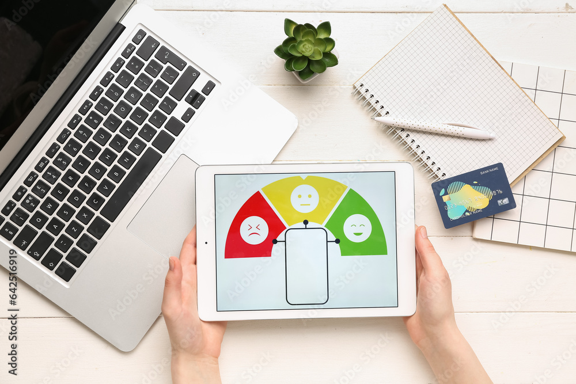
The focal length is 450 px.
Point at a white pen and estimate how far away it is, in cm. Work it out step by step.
Position in the image: (438, 128)
Endpoints: (374, 118), (495, 136)
Size in the image = √((495 - 374)² + (136 - 118)²) = 122 px
Physical size ≈ 14.2 cm
Depth = focal length · physical size / size in the image = 450 · 14.2 / 122 = 52.4 cm
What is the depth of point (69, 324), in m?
0.528
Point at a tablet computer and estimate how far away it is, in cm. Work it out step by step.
Position in the image: (304, 241)
Endpoints: (197, 243), (413, 239)
Size in the image = √((413 - 197)² + (243 - 239)²) = 216 px
Physical size ≈ 24.3 cm
Depth = focal length · physical size / size in the image = 450 · 24.3 / 216 = 50.6 cm
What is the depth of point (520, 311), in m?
0.542
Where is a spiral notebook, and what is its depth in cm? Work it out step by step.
Position in the image: (460, 98)
Endpoints: (386, 54), (541, 158)
Size in the image = √((541 - 386)² + (158 - 54)²) = 187 px
Physical size ≈ 22.1 cm
Depth = focal length · physical size / size in the image = 450 · 22.1 / 187 = 53.2 cm
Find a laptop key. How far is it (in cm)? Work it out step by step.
Position in the image: (130, 185)
Endpoints: (105, 218), (155, 151)
Size in the image = √((155 - 105)² + (218 - 151)²) = 84 px
Physical size ≈ 9.2 cm
Depth = focal length · physical size / size in the image = 450 · 9.2 / 84 = 49.3 cm
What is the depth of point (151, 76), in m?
0.490
